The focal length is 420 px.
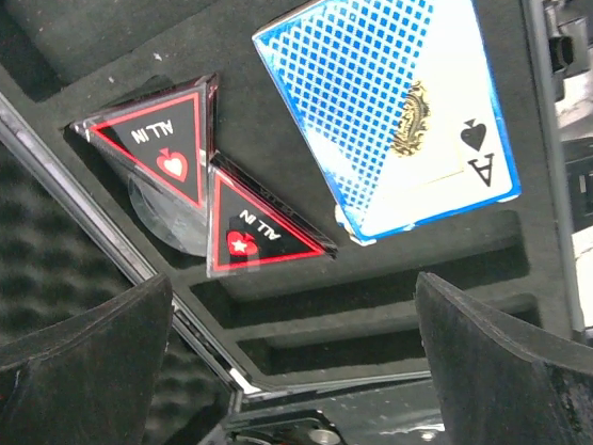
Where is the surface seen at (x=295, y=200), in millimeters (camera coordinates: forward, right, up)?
(185, 0, 10)

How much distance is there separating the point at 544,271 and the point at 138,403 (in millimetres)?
172

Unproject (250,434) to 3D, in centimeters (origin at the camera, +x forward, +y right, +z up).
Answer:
(42.9, -4.8, -22.0)

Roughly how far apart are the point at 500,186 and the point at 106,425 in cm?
14.5

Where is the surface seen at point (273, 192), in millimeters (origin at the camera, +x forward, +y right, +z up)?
(185, -10, 13)

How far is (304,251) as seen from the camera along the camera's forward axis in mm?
193

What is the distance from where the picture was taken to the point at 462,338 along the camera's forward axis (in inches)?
3.97

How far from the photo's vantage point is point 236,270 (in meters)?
0.21

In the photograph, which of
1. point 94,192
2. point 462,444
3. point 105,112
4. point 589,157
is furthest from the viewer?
point 94,192

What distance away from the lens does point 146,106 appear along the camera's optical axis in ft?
0.54

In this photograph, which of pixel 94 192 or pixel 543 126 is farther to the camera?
pixel 94 192

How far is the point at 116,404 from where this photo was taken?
0.10m

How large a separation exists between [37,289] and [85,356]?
6.65 inches

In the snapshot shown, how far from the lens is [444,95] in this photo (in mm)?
136

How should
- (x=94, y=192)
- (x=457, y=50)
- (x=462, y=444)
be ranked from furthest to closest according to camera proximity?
(x=94, y=192)
(x=457, y=50)
(x=462, y=444)

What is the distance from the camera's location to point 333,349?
10.77 inches

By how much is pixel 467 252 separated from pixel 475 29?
118 millimetres

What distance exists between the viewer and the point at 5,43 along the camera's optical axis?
17.7cm

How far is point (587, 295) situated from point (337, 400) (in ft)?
0.75

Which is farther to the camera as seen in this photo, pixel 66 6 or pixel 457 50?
pixel 66 6

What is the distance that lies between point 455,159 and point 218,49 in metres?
0.09

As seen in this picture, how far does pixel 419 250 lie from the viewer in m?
0.21

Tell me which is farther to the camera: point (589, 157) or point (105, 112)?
point (105, 112)
